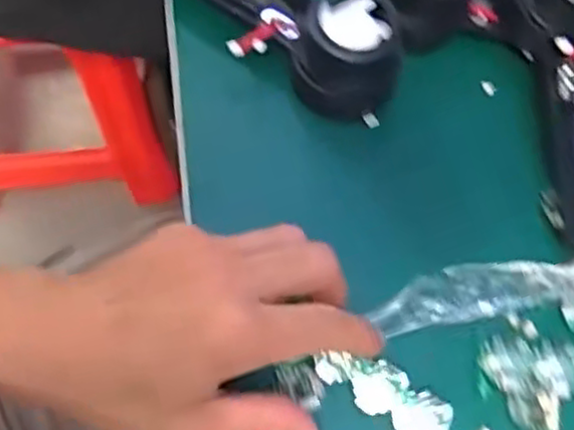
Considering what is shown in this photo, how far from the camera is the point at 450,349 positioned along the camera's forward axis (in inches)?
14.02

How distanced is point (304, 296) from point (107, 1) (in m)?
0.46

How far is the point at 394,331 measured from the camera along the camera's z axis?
357 mm

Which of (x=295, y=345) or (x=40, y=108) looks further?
(x=40, y=108)

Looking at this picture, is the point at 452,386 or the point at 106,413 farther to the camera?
the point at 452,386

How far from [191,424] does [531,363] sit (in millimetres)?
163

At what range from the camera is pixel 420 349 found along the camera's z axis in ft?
1.17

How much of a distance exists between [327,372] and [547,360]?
106 mm

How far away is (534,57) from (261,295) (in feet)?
0.70

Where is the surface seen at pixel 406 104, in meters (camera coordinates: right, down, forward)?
(0.070, -0.064, 0.425)

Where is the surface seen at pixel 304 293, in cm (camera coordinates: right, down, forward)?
(0.7, 3.4, 31.5)

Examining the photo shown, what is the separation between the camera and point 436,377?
35.1 cm

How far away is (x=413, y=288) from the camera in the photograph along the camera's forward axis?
0.37 m

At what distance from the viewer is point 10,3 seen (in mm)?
674

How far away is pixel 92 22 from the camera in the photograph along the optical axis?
696 mm

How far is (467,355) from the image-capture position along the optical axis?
1.164 feet

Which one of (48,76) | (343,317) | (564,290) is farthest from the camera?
(48,76)

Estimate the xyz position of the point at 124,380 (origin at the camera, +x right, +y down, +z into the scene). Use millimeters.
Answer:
(-65, 66, 289)

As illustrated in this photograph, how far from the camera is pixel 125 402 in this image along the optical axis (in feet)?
0.97

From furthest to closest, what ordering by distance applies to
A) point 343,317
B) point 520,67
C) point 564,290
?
1. point 520,67
2. point 564,290
3. point 343,317

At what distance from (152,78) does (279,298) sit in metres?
0.72

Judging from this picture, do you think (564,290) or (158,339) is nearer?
(158,339)

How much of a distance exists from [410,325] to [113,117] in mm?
691
